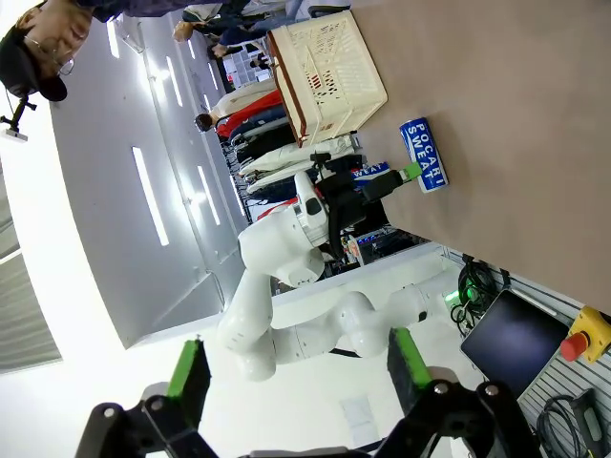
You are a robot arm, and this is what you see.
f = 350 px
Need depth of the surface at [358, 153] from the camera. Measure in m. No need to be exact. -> 2.0 metres
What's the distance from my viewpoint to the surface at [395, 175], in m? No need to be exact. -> 0.5 metres
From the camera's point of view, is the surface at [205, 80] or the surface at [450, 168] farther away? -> the surface at [205, 80]
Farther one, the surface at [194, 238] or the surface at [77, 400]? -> the surface at [194, 238]
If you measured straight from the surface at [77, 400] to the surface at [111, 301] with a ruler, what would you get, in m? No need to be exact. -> 1.0 metres
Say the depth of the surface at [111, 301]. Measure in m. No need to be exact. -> 2.1 metres
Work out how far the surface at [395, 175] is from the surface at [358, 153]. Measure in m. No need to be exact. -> 1.6 metres
